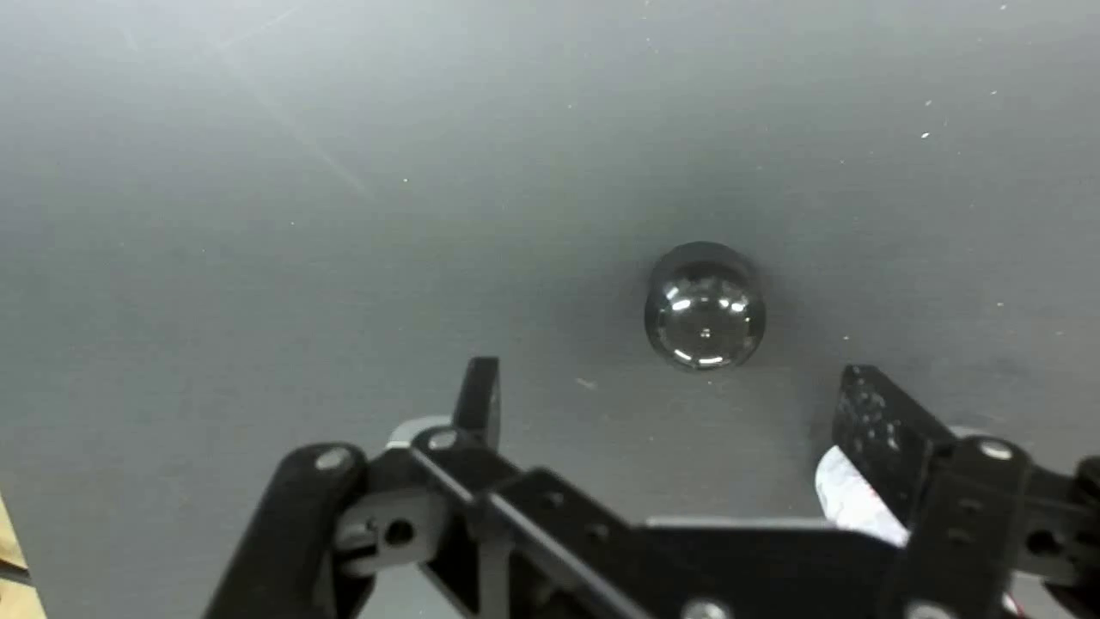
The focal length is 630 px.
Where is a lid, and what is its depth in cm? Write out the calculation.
Pixel: (705, 319)
Edge pixels: (644, 306), (765, 306)
Size in the image = 765 - 644 = 121 px
Actual size: about 5.1 cm
Depth = focal length * actual size / size in the image = 630 * 5.1 / 121 = 26.6 cm
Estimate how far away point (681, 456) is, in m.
0.342
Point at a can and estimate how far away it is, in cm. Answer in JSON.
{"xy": [851, 499], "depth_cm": 29.1}
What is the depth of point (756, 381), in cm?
32.0
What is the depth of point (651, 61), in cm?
28.1
